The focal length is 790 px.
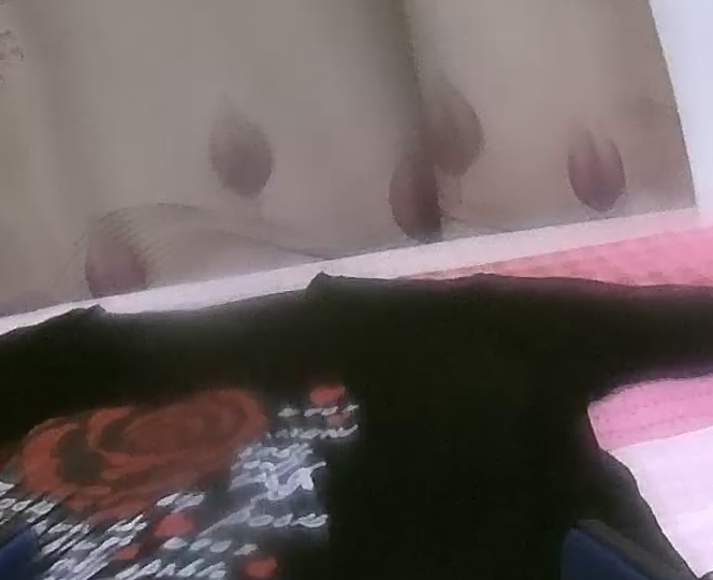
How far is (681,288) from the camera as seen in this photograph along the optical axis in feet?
1.701

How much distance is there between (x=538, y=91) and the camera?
660 mm

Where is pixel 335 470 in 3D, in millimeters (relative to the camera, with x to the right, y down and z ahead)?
(-9, 83, 361)

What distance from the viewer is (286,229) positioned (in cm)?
70.6

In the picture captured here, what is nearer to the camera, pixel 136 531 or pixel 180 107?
pixel 136 531

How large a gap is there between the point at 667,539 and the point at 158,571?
204 mm

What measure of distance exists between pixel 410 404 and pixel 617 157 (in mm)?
401

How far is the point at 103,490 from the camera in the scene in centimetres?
37.7

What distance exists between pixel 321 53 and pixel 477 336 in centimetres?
30.9

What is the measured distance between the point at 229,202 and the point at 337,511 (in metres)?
0.415

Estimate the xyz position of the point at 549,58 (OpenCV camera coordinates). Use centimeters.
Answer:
(16.6, -19.8, 65.4)

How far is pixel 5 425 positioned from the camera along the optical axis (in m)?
0.463

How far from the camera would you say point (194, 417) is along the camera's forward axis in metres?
0.440

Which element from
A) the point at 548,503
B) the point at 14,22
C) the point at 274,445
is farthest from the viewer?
the point at 14,22

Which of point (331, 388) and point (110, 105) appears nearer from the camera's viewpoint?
point (331, 388)

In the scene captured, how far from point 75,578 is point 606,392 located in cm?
26.7

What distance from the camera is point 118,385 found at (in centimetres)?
49.7

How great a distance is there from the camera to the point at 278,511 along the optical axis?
33.7 cm

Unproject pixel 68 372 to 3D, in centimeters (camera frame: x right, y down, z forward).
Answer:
(-19.9, 5.6, 52.7)

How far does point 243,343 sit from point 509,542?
0.916 ft

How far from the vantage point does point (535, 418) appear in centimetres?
37.2

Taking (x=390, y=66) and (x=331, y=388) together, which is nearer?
(x=331, y=388)

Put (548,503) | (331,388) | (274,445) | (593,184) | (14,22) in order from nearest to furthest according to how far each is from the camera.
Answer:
1. (548,503)
2. (274,445)
3. (331,388)
4. (14,22)
5. (593,184)
